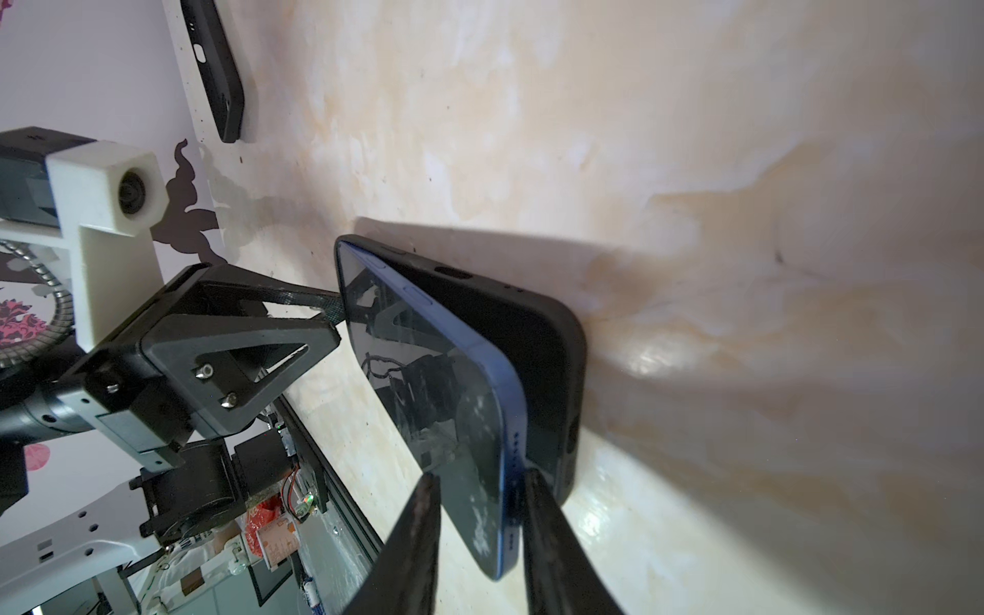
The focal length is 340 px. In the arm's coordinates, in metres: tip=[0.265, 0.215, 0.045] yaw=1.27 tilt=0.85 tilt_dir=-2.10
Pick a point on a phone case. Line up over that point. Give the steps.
Phone case: at (554, 341)
Where the gripper would land: (474, 487)
Error right in the picture ≈ 0.007 m
Error up in the picture ≈ 0.037 m
Picture right, in the arm's axes = (cos(yaw), sin(yaw)) = (cos(1.27), sin(1.27)) = (0.296, 0.955)
Picture up, in the arm's axes = (-sin(yaw), cos(yaw)) = (-0.955, 0.296)
Move = error right × picture right + error up × picture up = 0.007 × (0.296, 0.955) + 0.037 × (-0.955, 0.296) = (-0.033, 0.018) m
Goal = tip + move = (0.265, 0.215) + (-0.033, 0.018) = (0.232, 0.233) m
Distance to move = √((-0.033)² + 0.018²) = 0.038 m
Lined up before moving (within 0.02 m)? 0.038 ≥ 0.02, so no
